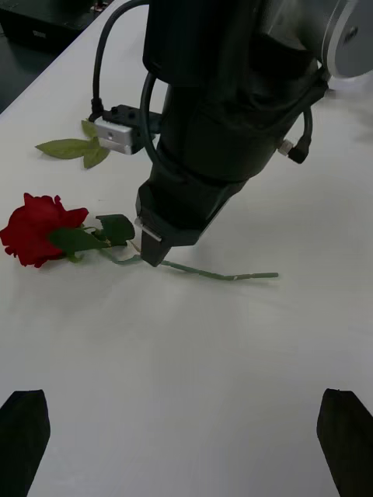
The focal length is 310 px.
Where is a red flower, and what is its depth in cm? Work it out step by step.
Position in the image: (27, 234)
Edges: (20, 262), (59, 197)
Size in pixels = √((59 − 20)² + (262 − 197)²) = 76 px
Physical size ≈ 8.0 cm
Depth = focal length × physical size ÷ size in pixels = 310 × 8.0 ÷ 76 = 32.6 cm
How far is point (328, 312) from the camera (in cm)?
35.2
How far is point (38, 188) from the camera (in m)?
0.41
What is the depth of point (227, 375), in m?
0.31
